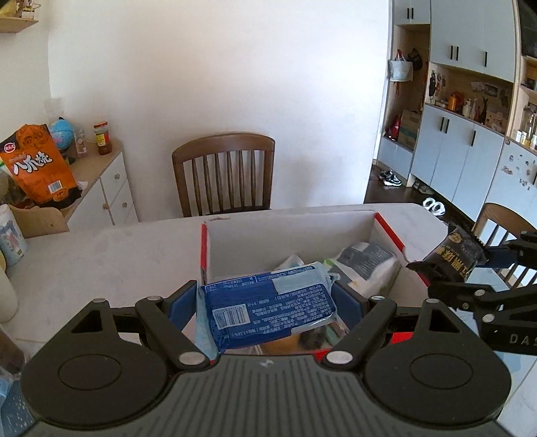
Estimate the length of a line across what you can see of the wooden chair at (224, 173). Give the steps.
Actual size ~ 43.4 cm
Edge pixels: (175, 178), (273, 169)
Size in pixels = sqrt((273 - 175)**2 + (178 - 169)**2) = 98 px
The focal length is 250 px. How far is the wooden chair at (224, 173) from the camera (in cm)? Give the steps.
Depth = focal length * actual size / size in pixels = 250 * 43.4 / 98 = 110.7 cm
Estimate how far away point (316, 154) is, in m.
1.21
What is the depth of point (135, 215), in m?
1.10
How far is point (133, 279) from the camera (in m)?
0.39
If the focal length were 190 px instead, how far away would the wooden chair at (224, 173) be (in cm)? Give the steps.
Depth = focal length * actual size / size in pixels = 190 * 43.4 / 98 = 84.1 cm
